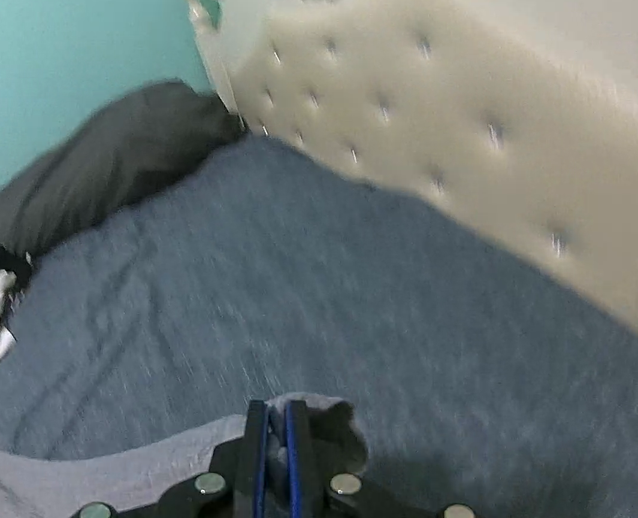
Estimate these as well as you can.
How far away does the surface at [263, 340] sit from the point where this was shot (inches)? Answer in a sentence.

Measured from the camera, the surface at [263, 340] is 15.9 inches away.

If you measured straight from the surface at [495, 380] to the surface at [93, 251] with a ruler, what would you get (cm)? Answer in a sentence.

Going straight from the surface at [495, 380] to the surface at [93, 251] covers 79.9 centimeters.

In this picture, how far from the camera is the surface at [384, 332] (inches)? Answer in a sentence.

The estimated depth of the surface at [384, 332] from the camera is 14.5 inches.

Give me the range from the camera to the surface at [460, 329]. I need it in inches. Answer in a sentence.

The surface at [460, 329] lies at roughly 13.4 inches from the camera.

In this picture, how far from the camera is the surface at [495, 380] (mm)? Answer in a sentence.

Looking through the camera, the surface at [495, 380] is about 285 millimeters away.

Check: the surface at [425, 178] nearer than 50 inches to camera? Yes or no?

yes

